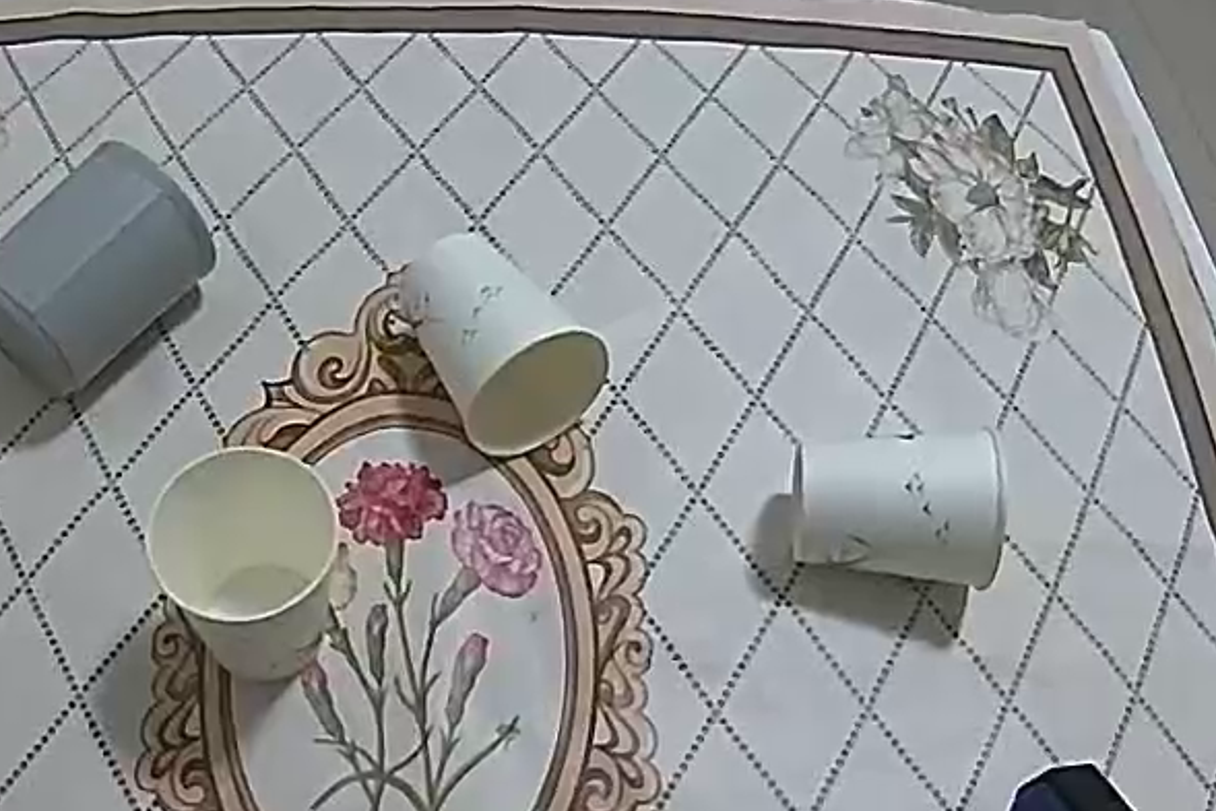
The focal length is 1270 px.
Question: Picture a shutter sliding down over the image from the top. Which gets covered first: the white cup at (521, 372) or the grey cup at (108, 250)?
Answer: the grey cup

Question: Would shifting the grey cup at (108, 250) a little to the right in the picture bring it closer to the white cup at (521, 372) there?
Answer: yes

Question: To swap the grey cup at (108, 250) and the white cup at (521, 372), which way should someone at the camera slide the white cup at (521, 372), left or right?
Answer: left

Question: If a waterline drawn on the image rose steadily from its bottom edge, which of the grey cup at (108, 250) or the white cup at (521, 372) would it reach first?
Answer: the white cup

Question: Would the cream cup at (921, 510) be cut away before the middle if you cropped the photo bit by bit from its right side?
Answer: yes

